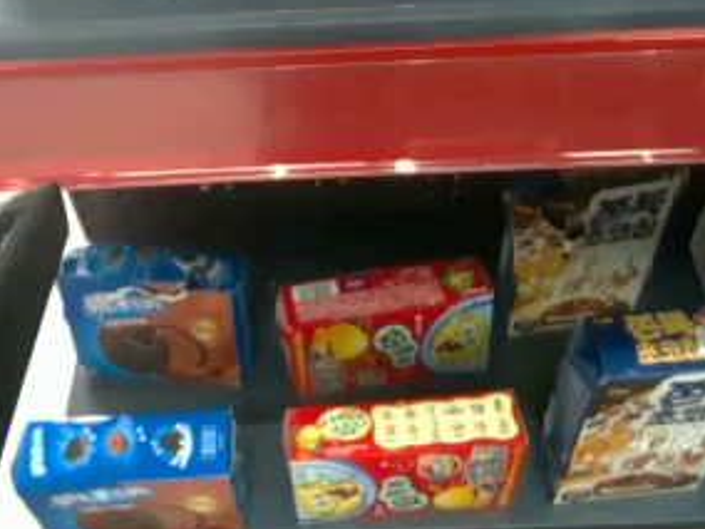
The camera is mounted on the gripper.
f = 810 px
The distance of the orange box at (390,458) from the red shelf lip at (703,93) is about 12.7 in.
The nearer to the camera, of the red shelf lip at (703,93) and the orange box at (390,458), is the red shelf lip.
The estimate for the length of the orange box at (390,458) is 5.9 in.
